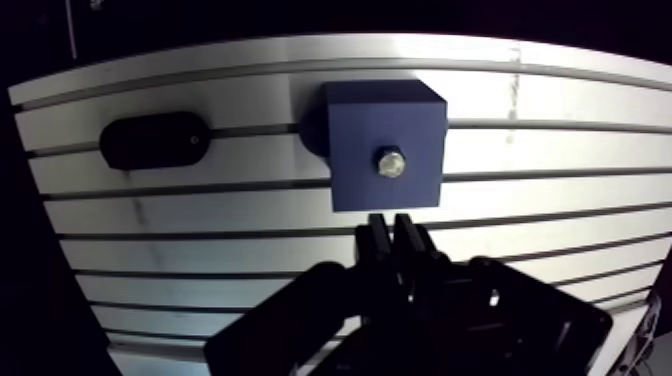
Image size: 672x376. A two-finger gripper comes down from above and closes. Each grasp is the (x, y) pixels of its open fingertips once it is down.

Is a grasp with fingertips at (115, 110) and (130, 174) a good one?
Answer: Yes

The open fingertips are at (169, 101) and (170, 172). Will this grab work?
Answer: Yes

